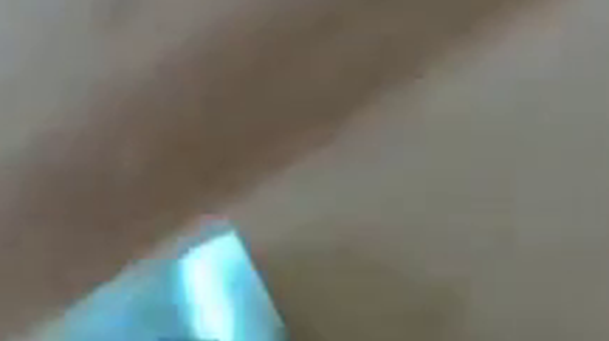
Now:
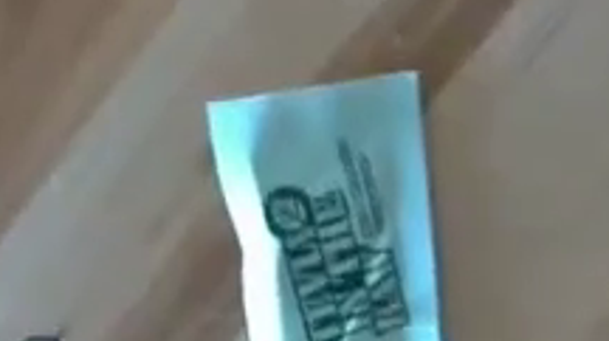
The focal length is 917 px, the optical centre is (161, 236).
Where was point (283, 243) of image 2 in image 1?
moved
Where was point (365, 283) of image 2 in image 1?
moved
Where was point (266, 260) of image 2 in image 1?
moved
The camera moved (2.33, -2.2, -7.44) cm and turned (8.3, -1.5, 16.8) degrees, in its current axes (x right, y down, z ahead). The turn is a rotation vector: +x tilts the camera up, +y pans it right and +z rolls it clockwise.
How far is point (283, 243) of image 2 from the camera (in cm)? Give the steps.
Match in image 1: it moved, so can't triangulate
Depth by eye ≈ 15.9 cm
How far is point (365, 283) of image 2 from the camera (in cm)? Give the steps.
Match in image 1: it moved, so can't triangulate
Depth by eye ≈ 15.9 cm
